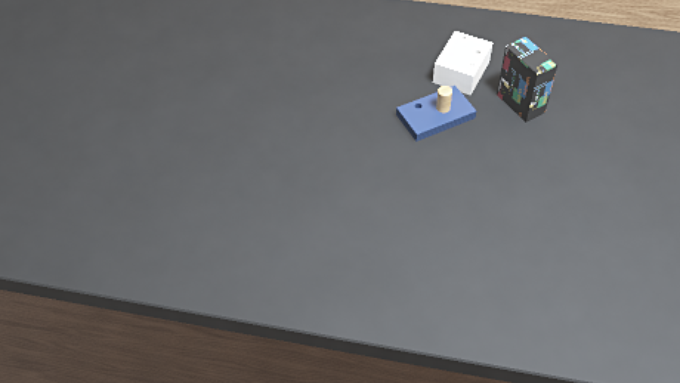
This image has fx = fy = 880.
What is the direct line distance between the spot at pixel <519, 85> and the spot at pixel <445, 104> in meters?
0.095 metres

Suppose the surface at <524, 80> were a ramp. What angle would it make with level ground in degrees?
90°

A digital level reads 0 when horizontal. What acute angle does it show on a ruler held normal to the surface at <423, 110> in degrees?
87°

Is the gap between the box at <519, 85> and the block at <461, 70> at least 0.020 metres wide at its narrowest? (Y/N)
Y

